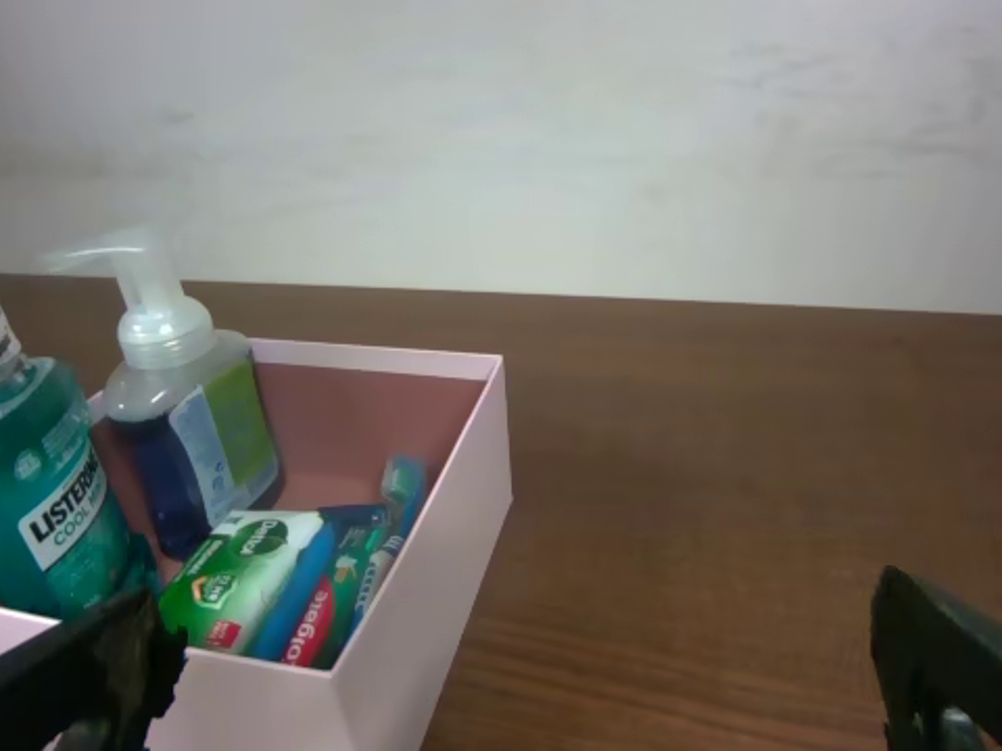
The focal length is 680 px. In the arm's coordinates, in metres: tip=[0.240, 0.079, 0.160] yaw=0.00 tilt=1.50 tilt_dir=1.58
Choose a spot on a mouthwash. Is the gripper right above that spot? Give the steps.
Mouthwash: at (7, 470)
Where the gripper would land: below the picture
Offset right in the picture ~ -0.176 m
Offset up in the picture ~ 0.124 m
Picture right, in the arm's axes = (cos(yaw), sin(yaw)) = (cos(0.00), sin(0.00)) = (1.000, 0.000)
Picture up, in the arm's axes = (-sin(yaw), cos(yaw)) = (0.000, 1.000)
Move = offset right * picture right + offset up * picture up = -0.176 * (1.000, 0.000) + 0.124 * (0.000, 1.000) = (-0.176, 0.124) m
New position = tip + move = (0.240, 0.079) + (-0.176, 0.124) = (0.064, 0.203) m
Distance to move = sqrt((-0.176)**2 + 0.124**2) = 0.215 m
Lined up (within 0.02 m)? 0.215 >= 0.02, so no
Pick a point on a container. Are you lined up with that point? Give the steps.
Container: at (462, 501)
Where the gripper would land: below the picture
Offset right in the picture ~ -0.020 m
Offset up in the picture ~ 0.161 m
Picture right, in the arm's axes = (cos(yaw), sin(yaw)) = (cos(0.00), sin(0.00)) = (1.000, 0.000)
Picture up, in the arm's axes = (-sin(yaw), cos(yaw)) = (0.000, 1.000)
Move = offset right * picture right + offset up * picture up = -0.020 * (1.000, 0.000) + 0.161 * (0.000, 1.000) = (-0.020, 0.161) m
New position = tip + move = (0.240, 0.079) + (-0.020, 0.161) = (0.220, 0.240) m
Distance to move = sqrt((-0.020)**2 + 0.161**2) = 0.162 m
Lined up (within 0.02 m)? 0.162 >= 0.02, so no
